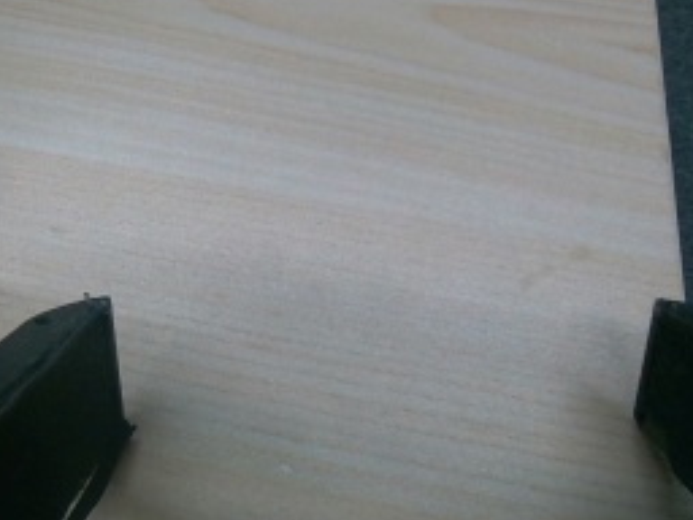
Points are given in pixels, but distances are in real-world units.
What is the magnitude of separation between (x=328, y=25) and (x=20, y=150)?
0.260 ft

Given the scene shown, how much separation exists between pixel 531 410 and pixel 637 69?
0.306 ft

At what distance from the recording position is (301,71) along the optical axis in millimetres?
142

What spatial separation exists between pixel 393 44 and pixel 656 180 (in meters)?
0.068

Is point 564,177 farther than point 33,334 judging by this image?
Yes

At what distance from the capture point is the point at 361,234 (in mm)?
118

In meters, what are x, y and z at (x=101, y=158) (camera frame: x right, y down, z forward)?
(-0.053, -0.022, 0.126)

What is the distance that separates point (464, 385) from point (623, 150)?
69mm

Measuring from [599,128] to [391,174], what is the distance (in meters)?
0.050

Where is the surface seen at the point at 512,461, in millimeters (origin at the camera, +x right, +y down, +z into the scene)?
(27, 33, 97)

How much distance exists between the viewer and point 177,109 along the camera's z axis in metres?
0.134

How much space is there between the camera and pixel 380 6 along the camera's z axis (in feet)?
0.509

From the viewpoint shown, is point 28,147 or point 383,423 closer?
point 383,423

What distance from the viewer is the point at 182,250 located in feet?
0.377

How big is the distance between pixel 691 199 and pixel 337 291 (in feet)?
3.153

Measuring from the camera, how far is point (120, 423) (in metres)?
0.093

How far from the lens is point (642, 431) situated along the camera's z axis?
100 millimetres

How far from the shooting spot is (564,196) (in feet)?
0.412

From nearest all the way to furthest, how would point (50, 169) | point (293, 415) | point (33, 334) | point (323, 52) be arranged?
point (33, 334), point (293, 415), point (50, 169), point (323, 52)

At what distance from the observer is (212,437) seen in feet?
0.316

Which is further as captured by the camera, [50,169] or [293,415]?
[50,169]

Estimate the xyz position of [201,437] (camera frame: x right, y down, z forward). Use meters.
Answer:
(-0.024, 0.030, 0.096)

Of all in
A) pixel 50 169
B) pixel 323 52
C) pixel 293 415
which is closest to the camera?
pixel 293 415
